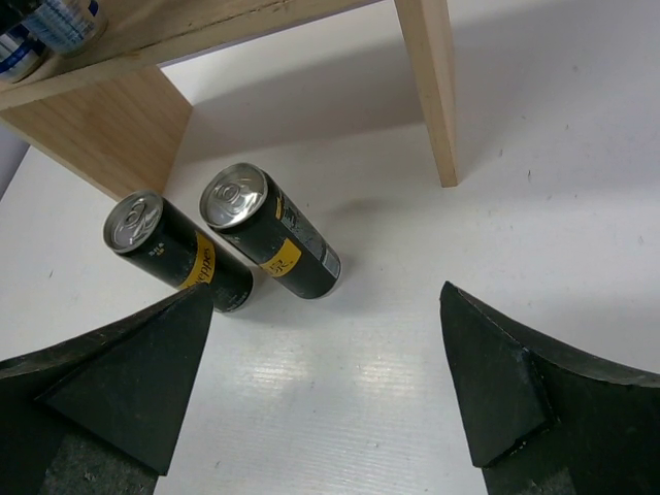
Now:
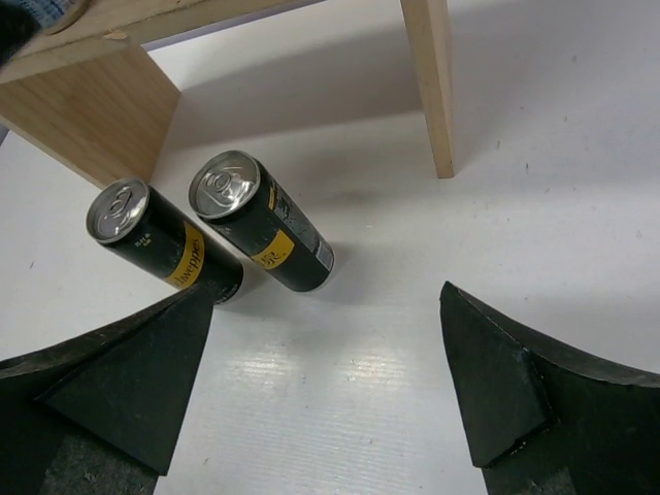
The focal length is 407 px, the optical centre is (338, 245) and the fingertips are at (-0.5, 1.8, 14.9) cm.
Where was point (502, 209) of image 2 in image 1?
[505, 217]
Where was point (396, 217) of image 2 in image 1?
[401, 225]
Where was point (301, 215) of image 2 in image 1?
[307, 224]
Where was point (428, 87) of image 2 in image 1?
[429, 99]
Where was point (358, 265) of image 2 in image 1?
[364, 272]
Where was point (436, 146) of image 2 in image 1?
[439, 156]
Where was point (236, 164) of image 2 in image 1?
[245, 176]
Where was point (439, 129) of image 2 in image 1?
[441, 139]
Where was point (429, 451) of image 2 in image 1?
[435, 454]
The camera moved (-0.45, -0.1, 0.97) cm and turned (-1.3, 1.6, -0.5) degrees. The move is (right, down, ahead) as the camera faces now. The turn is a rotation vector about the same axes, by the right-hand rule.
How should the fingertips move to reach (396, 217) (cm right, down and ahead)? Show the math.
In image 1: (401, 225)
Lens distortion: small
Without the rotation = (401, 225) rotated by (1.3, -1.6, 0.5) degrees = (390, 216)
Shift in x = 390 - 396 = -6 px, too small to triangulate
Depth ≈ 38.2 cm
Right of the camera = (x - centre x) × depth / focal length = (396 - 338) × 38.2 / 407 = 5.4 cm
Down from the camera = (y - centre y) × depth / focal length = (217 - 245) × 38.2 / 407 = -2.6 cm
From the fingertips = (right, down, depth) - fingertips = (5.4, -2.6, 38.2) - (-0.5, 1.8, 14.9) = (5.9, -4.4, 23.3) cm
Would closing now pinch that exact spot? no
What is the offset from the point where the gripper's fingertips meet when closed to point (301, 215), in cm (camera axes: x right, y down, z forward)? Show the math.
In image 1: (307, 224)
Lens distortion: small
Without the rotation = (307, 224) rotated by (1.3, -1.6, 0.5) degrees = (296, 214)
Shift in x = 296 - 301 = -5 px, too small to triangulate
Depth ≈ 31.9 cm
Right of the camera = (x - centre x) × depth / focal length = (301 - 338) × 31.9 / 407 = -2.9 cm
Down from the camera = (y - centre y) × depth / focal length = (215 - 245) × 31.9 / 407 = -2.4 cm
From the fingertips = (right, down, depth) - fingertips = (-2.9, -2.4, 31.9) - (-0.5, 1.8, 14.9) = (-2.4, -4.2, 17.0) cm
Would closing now pinch that exact spot? no
